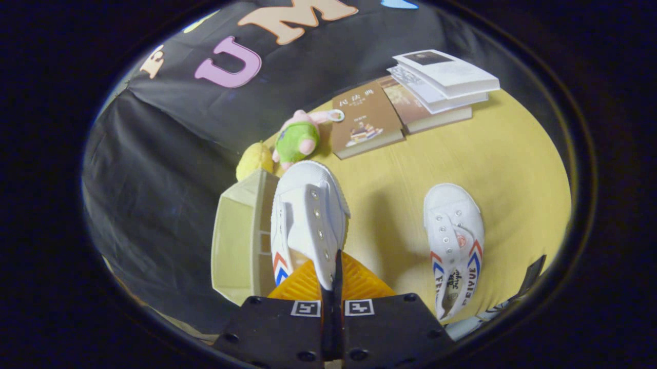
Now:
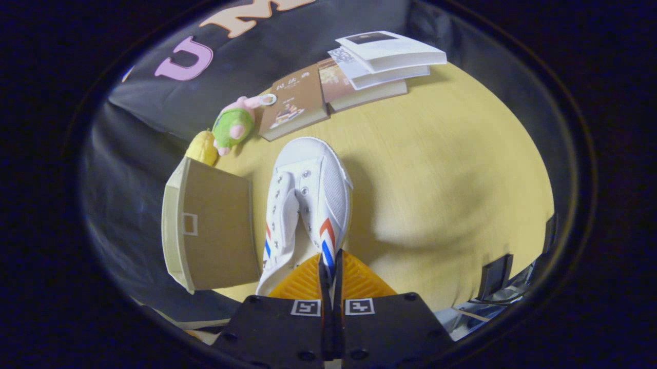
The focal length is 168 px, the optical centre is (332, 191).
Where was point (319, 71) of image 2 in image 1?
[384, 90]
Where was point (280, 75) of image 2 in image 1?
[336, 89]
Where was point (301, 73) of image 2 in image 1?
[363, 90]
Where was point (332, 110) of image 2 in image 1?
[408, 132]
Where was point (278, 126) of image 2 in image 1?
[356, 144]
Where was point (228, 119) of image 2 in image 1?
[296, 133]
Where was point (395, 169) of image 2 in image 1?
[471, 190]
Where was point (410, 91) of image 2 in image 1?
[474, 117]
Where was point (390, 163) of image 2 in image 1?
[466, 185]
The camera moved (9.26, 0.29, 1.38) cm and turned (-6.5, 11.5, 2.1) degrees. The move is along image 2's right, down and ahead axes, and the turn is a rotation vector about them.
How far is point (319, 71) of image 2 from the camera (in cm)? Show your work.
Same point in image 1: (384, 90)
Lens distortion: too large to triangulate
Depth by eye ~ 34.3 cm
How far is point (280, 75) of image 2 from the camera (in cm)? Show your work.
Same point in image 1: (336, 89)
Lens distortion: too large to triangulate
Depth by eye ~ 54.1 cm
